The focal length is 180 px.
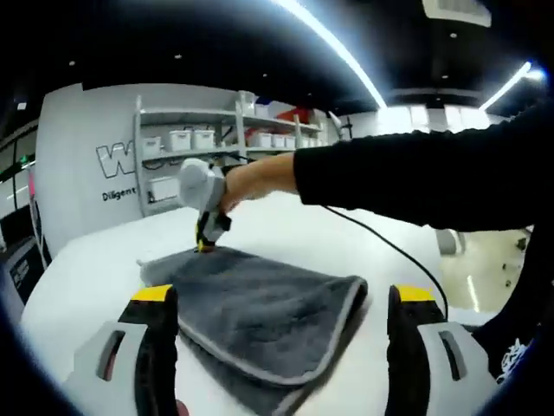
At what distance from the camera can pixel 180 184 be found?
0.800 ft

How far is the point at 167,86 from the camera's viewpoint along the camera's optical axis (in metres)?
2.153

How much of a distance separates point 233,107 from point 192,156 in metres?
1.107

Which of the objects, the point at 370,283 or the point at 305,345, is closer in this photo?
the point at 305,345

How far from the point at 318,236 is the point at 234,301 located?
0.974 ft

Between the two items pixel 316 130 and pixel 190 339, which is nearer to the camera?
pixel 190 339

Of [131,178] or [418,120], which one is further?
[418,120]

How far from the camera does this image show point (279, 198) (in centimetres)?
99.5

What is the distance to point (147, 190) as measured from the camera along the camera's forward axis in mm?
2092

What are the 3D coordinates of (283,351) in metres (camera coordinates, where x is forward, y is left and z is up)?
(0.118, -0.003, -0.120)

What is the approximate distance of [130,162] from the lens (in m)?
1.969

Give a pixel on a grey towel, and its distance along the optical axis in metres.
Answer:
(260, 312), 0.159 metres

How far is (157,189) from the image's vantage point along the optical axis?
80.19 inches

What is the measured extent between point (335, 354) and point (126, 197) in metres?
2.961

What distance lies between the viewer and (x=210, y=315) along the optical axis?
0.159 m

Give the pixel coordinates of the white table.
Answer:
[78, 277]

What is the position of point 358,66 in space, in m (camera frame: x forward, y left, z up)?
(2.290, -1.379, 2.464)

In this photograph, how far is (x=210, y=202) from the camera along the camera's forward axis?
0.881ft

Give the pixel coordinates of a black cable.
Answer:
(387, 242)

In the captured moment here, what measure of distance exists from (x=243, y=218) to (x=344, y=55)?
2.964m
